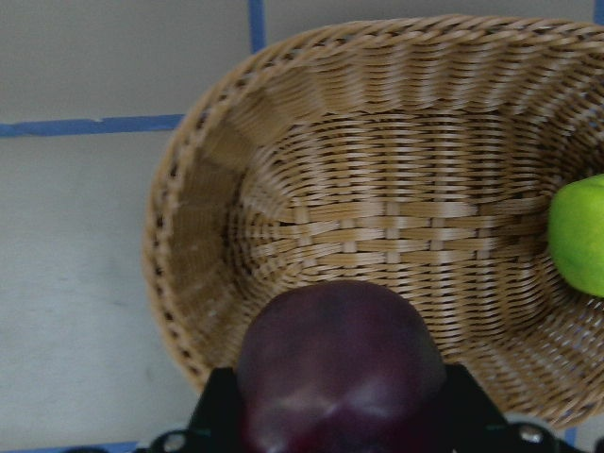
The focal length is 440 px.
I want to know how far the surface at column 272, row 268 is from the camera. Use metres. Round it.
0.30 m
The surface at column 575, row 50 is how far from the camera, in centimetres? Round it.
25 cm
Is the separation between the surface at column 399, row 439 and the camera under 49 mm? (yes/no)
no
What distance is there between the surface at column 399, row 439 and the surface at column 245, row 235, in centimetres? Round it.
20 cm
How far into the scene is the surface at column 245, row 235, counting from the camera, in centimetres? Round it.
30 cm
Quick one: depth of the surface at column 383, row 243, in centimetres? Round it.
31 cm
